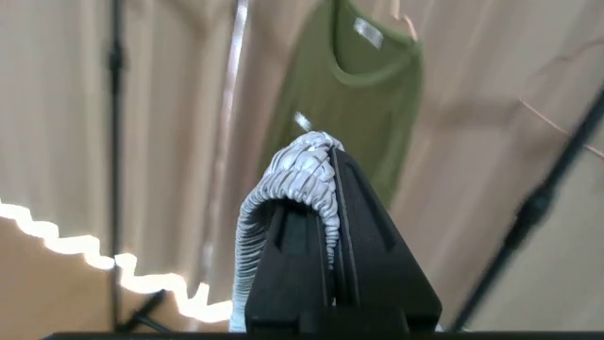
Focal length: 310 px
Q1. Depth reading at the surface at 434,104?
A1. ~62.3 centimeters

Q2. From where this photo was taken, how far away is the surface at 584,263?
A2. ~69.6 centimeters

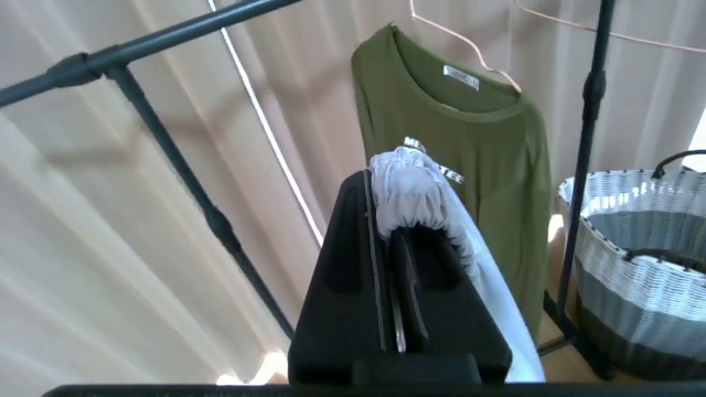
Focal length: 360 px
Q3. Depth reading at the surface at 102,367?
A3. ~100.8 centimeters

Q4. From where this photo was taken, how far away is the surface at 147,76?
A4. ~64.0 centimeters

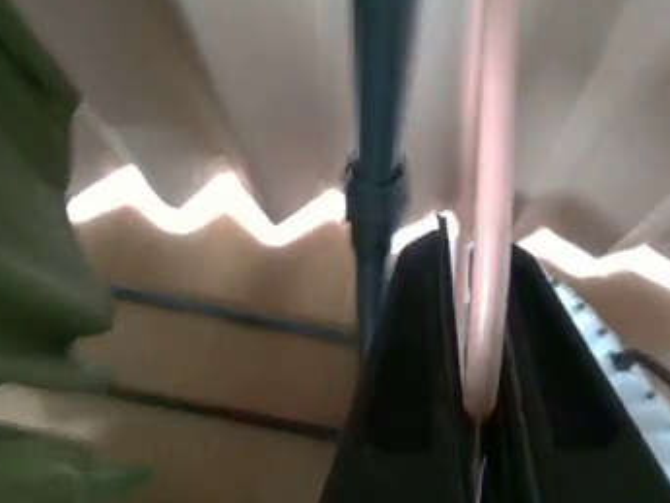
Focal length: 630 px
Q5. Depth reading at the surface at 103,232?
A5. ~106.0 centimeters

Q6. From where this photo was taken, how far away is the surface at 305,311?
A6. ~102.7 centimeters

